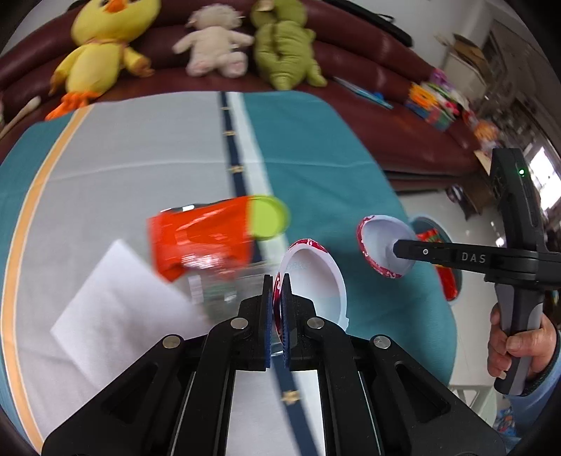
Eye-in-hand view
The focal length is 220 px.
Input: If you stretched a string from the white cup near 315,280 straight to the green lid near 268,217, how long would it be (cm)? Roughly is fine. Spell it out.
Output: eleven centimetres
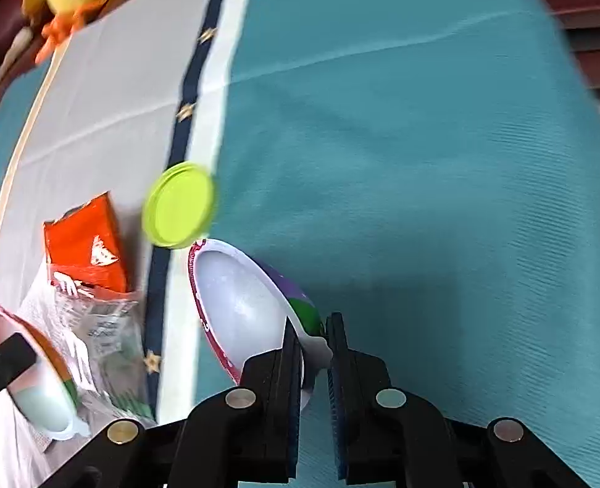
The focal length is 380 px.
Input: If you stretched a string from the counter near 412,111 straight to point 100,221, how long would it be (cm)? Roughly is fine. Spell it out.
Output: nineteen centimetres
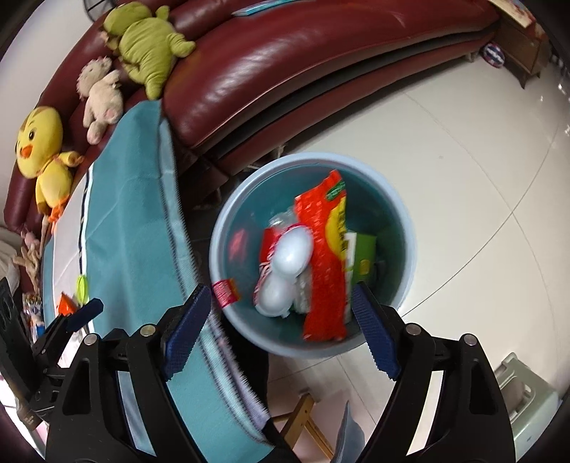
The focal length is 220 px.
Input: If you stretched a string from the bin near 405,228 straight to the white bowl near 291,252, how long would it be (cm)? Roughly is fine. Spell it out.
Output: thirteen centimetres
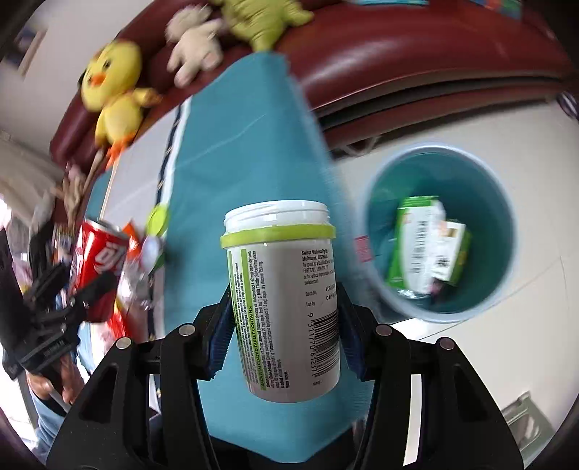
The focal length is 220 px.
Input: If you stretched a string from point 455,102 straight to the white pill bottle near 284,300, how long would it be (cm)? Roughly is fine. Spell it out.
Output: eighty centimetres
